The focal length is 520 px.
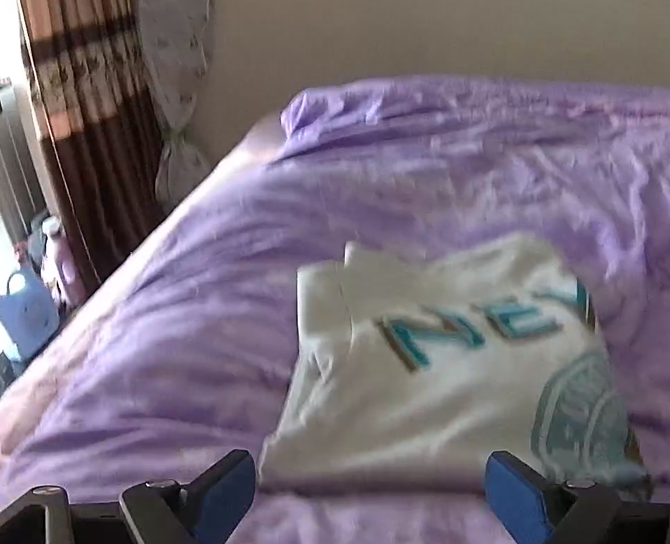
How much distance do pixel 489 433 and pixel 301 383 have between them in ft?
0.43

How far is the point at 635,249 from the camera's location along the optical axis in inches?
19.96

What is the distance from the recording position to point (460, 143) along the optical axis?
0.80 m

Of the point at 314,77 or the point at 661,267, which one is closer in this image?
the point at 661,267

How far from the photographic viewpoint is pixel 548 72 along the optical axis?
1817 millimetres

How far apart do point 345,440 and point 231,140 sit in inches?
79.18

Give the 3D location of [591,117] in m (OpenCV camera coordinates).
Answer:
(0.555, -0.358, 1.022)

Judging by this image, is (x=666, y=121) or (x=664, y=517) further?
(x=666, y=121)

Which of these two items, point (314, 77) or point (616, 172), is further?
point (314, 77)

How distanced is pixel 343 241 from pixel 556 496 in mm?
496

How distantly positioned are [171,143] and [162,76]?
279 millimetres

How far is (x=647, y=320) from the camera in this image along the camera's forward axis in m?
0.44

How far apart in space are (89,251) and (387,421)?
1524 mm

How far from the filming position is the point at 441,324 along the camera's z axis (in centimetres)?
39.5

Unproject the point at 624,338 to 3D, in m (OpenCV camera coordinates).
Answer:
(0.261, 0.054, 0.416)

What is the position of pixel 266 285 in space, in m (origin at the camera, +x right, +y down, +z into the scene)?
(-0.066, 0.012, 0.501)

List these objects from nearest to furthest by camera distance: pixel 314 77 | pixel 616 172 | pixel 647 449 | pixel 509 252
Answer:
1. pixel 647 449
2. pixel 509 252
3. pixel 616 172
4. pixel 314 77

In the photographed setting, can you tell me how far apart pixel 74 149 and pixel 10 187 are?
54.0 centimetres

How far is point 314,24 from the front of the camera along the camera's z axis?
74.34 inches

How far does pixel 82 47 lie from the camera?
1.38 meters

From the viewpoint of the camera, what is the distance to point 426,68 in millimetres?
1904

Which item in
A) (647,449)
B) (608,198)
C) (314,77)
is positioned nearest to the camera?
(647,449)

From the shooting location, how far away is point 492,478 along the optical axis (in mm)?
126
